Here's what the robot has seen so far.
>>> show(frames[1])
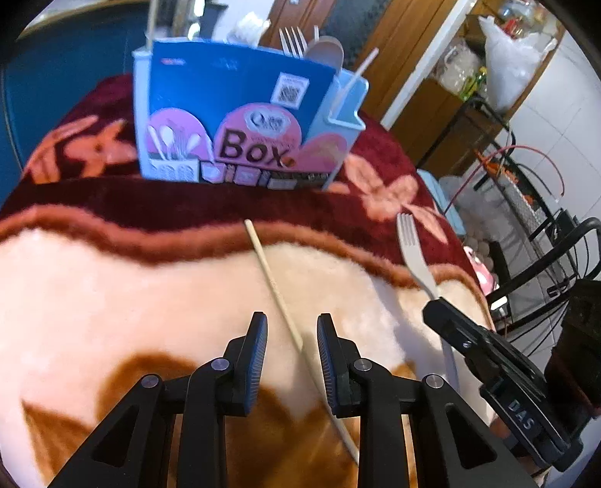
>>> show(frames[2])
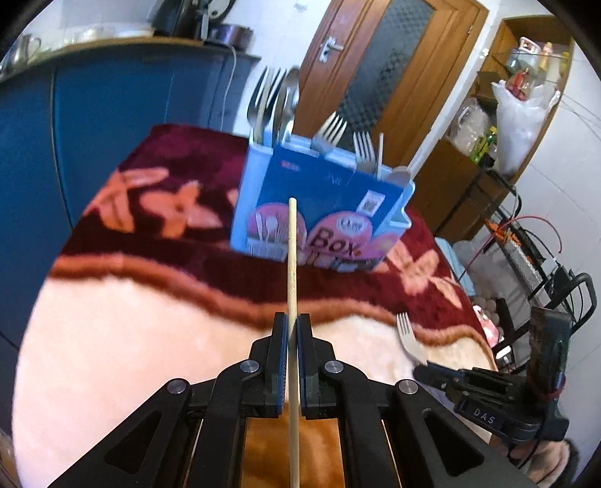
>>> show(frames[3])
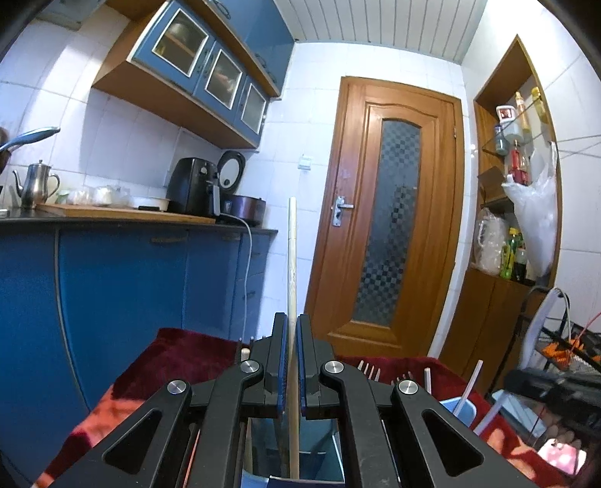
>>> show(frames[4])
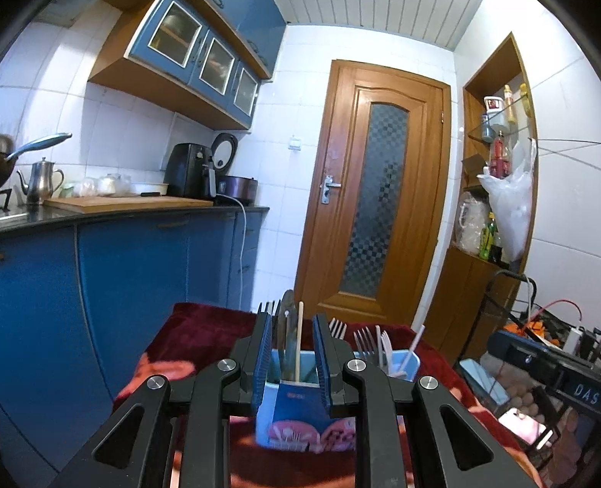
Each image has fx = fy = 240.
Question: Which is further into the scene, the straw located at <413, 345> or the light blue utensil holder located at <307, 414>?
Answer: straw

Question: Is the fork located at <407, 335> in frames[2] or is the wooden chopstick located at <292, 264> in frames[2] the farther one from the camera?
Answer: fork

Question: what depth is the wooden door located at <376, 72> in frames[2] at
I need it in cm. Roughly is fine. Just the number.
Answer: 107

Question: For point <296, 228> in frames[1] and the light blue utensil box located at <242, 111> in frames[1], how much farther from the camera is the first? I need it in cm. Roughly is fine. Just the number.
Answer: 5

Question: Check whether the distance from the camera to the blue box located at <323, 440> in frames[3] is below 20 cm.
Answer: Yes

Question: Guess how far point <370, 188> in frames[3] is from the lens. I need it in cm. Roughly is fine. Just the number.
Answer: 134

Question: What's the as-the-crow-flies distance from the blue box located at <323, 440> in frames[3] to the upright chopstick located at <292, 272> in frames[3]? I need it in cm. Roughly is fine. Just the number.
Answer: 13

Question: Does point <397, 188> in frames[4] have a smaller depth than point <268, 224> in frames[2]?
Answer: No

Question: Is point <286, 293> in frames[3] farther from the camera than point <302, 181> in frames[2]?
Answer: Yes

